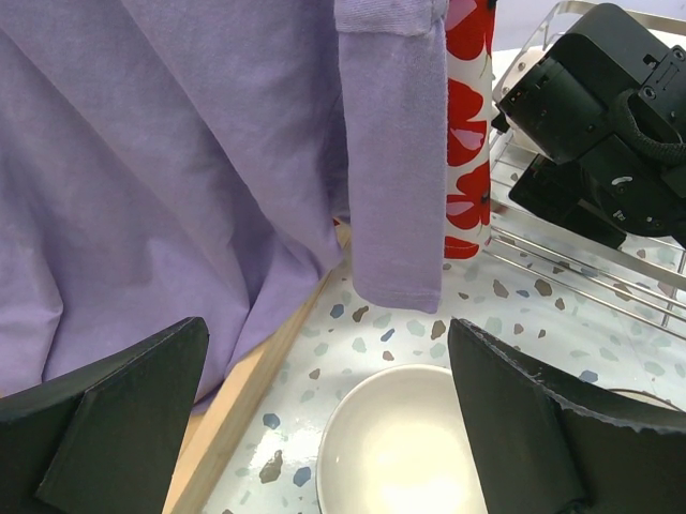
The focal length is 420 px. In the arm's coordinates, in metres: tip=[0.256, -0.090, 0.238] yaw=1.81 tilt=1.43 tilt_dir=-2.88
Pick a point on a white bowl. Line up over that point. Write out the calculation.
White bowl: pixel (393, 450)
Where the gripper would land: (355, 417)
Error right in the picture ~ 0.023 m
Error up in the picture ~ -0.013 m
Picture right, in the arm's axes = (cos(yaw), sin(yaw)) = (cos(1.81), sin(1.81)) = (-0.237, 0.972)
Picture up, in the arm's axes = (-sin(yaw), cos(yaw)) = (-0.972, -0.237)
Move = error right * picture right + error up * picture up = 0.023 * (-0.237, 0.972) + (-0.013) * (-0.972, -0.237) = (0.007, 0.025) m
Goal = tip + move = (0.256, -0.090) + (0.007, 0.025) = (0.263, -0.065) m
Length of the move = sqrt(0.007**2 + 0.025**2) = 0.026 m
Lined up already (within 0.02 m)? 0.026 >= 0.02, so no
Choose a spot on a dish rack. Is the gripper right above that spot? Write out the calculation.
Dish rack: pixel (646, 267)
Where the gripper would land: (355, 417)
Error right in the picture ~ 0.202 m
Error up in the picture ~ 0.092 m
Picture right, in the arm's axes = (cos(yaw), sin(yaw)) = (cos(1.81), sin(1.81)) = (-0.237, 0.972)
Picture up, in the arm's axes = (-sin(yaw), cos(yaw)) = (-0.972, -0.237)
Move = error right * picture right + error up * picture up = 0.202 * (-0.237, 0.972) + 0.092 * (-0.972, -0.237) = (-0.137, 0.175) m
Goal = tip + move = (0.256, -0.090) + (-0.137, 0.175) = (0.119, 0.085) m
Length of the move = sqrt((-0.137)**2 + 0.175**2) = 0.222 m
Lined up (within 0.02 m)? 0.222 >= 0.02, so no
